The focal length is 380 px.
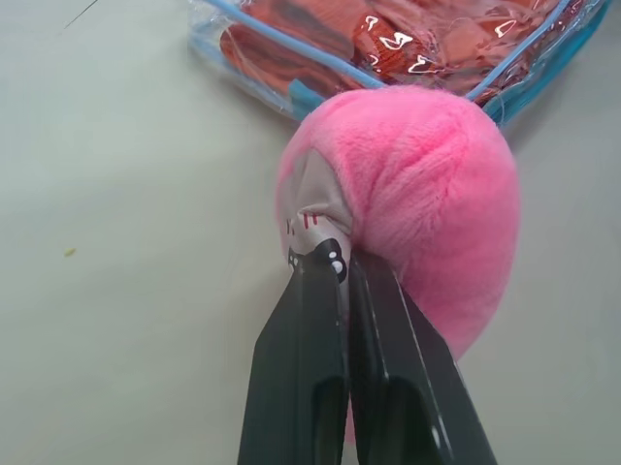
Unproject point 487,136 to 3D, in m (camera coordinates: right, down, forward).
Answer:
(0.041, -0.022, 0.087)

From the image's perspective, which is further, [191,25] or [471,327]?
[191,25]

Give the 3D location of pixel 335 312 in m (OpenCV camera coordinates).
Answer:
(0.004, 0.014, 0.067)

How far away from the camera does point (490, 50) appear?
0.19 meters

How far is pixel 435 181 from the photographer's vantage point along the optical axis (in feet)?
0.27

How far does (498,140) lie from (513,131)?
0.460 ft

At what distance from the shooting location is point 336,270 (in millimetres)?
78

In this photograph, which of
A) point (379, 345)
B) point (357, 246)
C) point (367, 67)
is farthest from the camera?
point (367, 67)

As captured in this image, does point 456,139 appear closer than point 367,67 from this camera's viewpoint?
Yes

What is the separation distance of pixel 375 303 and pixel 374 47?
0.517 feet

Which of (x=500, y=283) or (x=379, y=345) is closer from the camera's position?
(x=379, y=345)

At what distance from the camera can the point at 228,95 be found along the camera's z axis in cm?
21.7

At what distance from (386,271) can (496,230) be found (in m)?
0.03

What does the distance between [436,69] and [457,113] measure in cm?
10.9

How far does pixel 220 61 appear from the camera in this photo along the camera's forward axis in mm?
228

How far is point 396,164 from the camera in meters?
0.08

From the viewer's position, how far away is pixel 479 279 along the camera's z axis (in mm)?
95

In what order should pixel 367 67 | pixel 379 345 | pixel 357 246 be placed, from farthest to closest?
pixel 367 67
pixel 357 246
pixel 379 345

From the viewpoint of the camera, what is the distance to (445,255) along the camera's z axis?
9.0 cm

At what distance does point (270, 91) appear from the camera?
205 millimetres

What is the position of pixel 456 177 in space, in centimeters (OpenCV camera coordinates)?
(3.1, -1.2, 8.2)
